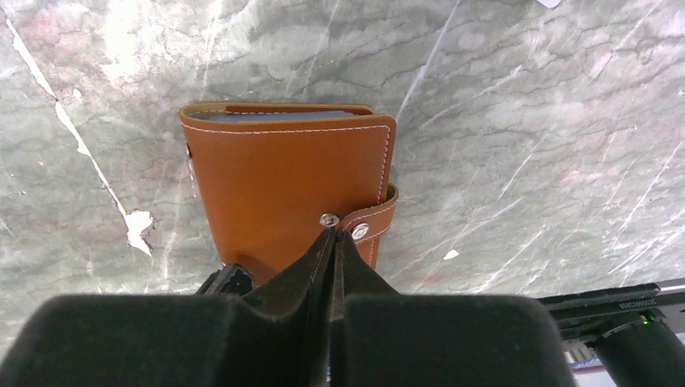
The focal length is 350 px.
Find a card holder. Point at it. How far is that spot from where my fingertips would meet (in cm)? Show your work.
Where the fingertips would meet: pixel (335, 236), depth ≈ 14.9 cm
Card holder: pixel (293, 172), depth ≈ 13.6 cm
Forward = object depth - fingertip depth = 13.6 - 14.9 = -1.3 cm
Right of the fingertips ≈ -1.6 cm
Down from the fingertips ≈ -2.6 cm
Straight-line distance = √(forward² + right² + down²) = √((-1.3)² + (-1.6)² + (-2.6)²) = 3.3 cm
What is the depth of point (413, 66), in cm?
13.5
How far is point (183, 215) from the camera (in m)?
0.169
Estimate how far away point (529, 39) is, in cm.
13.4
